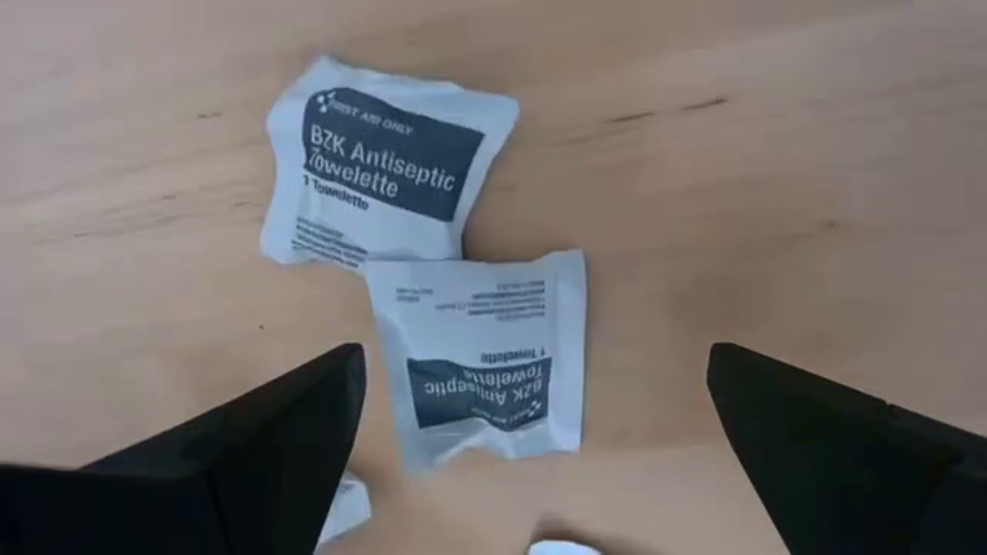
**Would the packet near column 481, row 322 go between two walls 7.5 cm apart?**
Yes

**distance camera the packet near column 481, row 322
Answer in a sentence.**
The depth is 11.5 cm.

